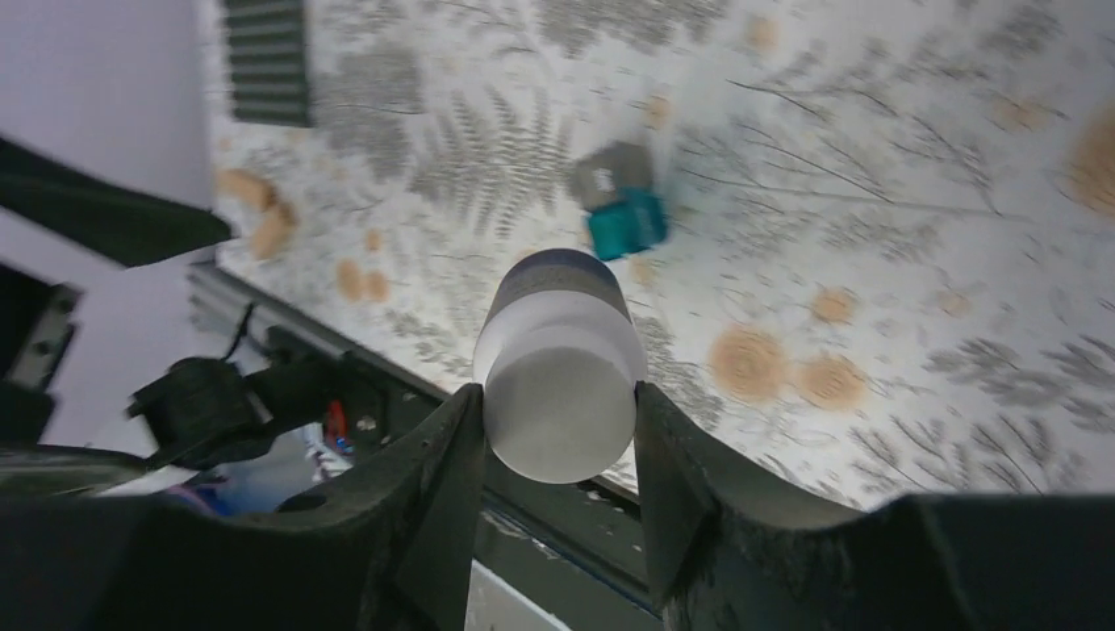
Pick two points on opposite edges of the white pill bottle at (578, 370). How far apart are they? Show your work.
True size ≈ 4.3 cm
Endpoints: (476, 347), (634, 383)
Size in the image = √((634 − 476)² + (383 − 347)²) = 162 px
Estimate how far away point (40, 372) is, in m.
0.229
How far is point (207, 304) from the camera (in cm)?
70.0
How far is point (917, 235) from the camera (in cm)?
24.4
